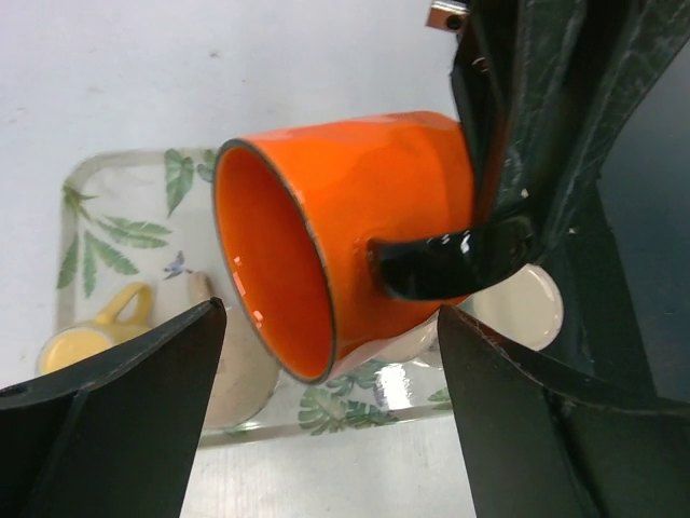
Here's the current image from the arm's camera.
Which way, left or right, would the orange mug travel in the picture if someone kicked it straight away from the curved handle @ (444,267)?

left

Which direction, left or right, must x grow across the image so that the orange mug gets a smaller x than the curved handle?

right

